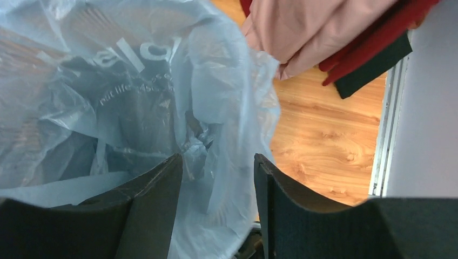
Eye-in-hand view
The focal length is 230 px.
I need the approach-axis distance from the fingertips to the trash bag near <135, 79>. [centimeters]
about 19cm

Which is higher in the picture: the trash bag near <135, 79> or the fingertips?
the trash bag near <135, 79>

